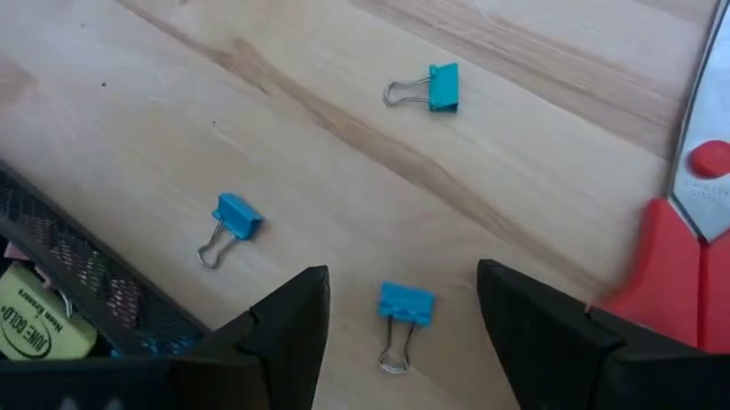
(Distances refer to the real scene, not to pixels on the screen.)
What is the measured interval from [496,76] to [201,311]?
5.32 inches

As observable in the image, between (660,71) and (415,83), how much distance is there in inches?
3.27

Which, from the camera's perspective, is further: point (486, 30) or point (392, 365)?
point (486, 30)

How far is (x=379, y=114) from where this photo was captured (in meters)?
0.14

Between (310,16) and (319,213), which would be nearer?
(319,213)

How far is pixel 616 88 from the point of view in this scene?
0.411 feet

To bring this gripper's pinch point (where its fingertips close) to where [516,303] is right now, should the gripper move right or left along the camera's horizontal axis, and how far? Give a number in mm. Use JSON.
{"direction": "right", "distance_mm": 24}

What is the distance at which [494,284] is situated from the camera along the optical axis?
0.311 ft

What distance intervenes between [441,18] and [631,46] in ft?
0.22

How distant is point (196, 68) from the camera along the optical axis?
155mm

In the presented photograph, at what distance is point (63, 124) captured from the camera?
16.0 cm

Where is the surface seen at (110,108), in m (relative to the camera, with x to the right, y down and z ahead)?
(-0.111, -0.043, 0.158)

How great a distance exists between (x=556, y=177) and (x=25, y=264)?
7.63 inches

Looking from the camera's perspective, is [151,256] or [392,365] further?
[151,256]

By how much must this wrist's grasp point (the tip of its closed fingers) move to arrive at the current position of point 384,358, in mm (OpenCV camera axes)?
(-5, 28, 7)

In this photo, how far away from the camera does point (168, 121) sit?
0.15 meters

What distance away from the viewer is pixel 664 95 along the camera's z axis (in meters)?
0.12

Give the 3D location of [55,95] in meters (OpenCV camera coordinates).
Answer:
(-0.141, -0.051, 0.164)

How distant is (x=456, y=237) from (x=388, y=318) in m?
0.04

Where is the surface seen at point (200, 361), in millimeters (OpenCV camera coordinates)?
(-19, 17, 42)

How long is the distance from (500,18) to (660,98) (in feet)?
0.20

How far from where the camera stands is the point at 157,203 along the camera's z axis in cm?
14.3

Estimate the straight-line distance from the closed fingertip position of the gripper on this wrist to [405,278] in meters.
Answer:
0.01

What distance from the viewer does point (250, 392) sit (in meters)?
0.05

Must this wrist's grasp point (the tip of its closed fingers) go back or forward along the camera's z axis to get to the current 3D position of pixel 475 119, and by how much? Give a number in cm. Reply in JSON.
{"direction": "forward", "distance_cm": 2.1}
